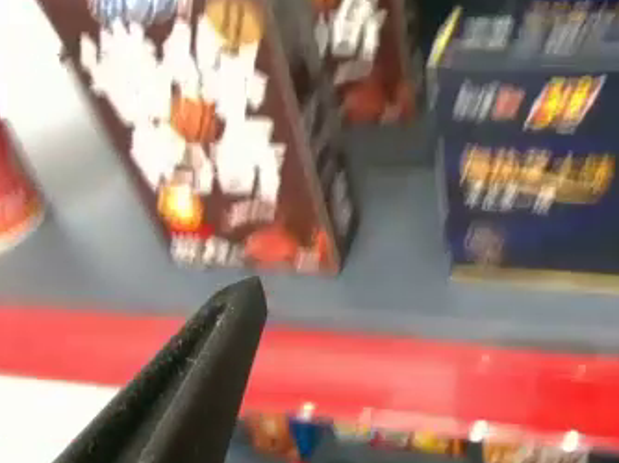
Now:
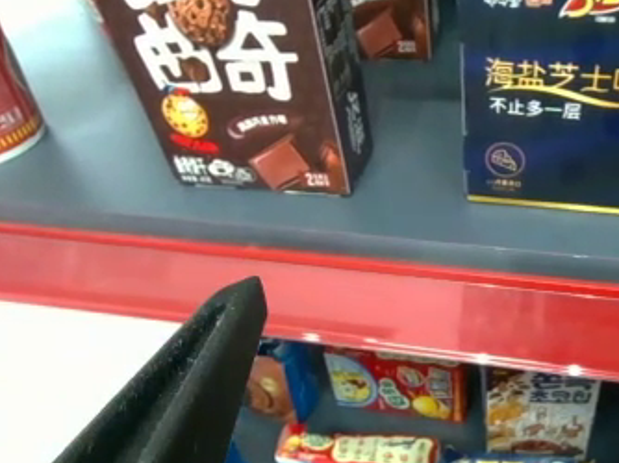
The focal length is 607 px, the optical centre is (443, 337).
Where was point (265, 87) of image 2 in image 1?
[255, 180]
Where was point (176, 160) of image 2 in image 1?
[173, 242]
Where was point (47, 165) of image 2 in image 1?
[51, 246]
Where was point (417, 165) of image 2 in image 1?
[404, 236]
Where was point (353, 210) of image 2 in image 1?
[341, 287]
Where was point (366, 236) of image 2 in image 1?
[355, 312]
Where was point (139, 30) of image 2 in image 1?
[134, 131]
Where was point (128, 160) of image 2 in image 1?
[127, 237]
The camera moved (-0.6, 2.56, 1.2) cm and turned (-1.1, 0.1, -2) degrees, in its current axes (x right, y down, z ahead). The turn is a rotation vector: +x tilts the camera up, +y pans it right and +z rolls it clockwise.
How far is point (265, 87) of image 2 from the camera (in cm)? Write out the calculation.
Match in image 1: (255, 180)
Lens distortion: small
Corrected for the turn = (255, 180) rotated by (1.1, -0.1, 2) degrees = (259, 161)
Disparity in y = 161 − 87 = 74 px
Pixels from centre = 161 − 337 = -176 px
Depth = (focal length × move down − pixels from centre × move ahead) / disparity = (607 × 2.56 − (-176) × 1.2) / 74 = (1553.92 − (-211.2)) / 74 = 1765.12 / 74 = 23.9 cm
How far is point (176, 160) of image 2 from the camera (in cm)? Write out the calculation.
Match in image 1: (173, 242)
Lens distortion: small
Corrected for the turn = (173, 242) rotated by (1.1, -0.1, 2) degrees = (175, 221)
Disparity in y = 221 − 160 = 61 px
Pixels from centre = 221 − 337 = -116 px
Depth = (focal length × move down − pixels from centre × move ahead) / disparity = (607 × 2.56 − (-116) × 1.2) / 61 = (1553.92 − (-139.2)) / 61 = 1693.12 / 61 = 27.8 cm
